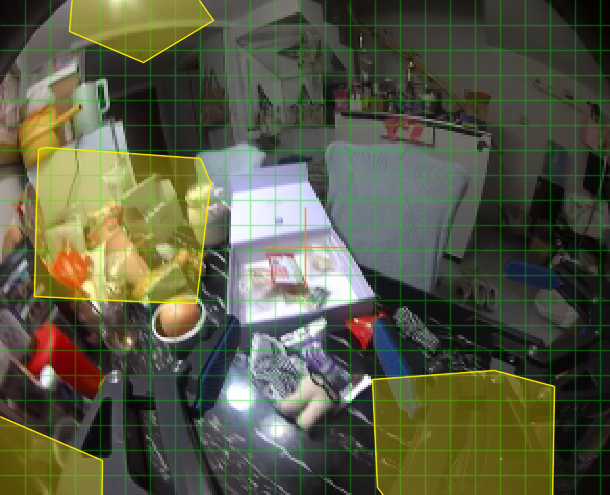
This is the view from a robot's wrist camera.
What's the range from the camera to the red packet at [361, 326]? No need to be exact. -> 327mm
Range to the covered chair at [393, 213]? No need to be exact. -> 635mm
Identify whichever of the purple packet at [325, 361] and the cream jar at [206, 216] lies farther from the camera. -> the cream jar
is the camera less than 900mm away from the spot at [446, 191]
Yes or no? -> yes
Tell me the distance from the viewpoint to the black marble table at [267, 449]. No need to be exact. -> 212mm
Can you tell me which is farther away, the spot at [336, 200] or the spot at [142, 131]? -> the spot at [142, 131]
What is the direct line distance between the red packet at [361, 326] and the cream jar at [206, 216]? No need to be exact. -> 426mm
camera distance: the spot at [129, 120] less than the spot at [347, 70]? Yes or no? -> no
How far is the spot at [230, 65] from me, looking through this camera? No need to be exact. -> 1422mm
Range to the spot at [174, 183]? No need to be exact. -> 3316mm
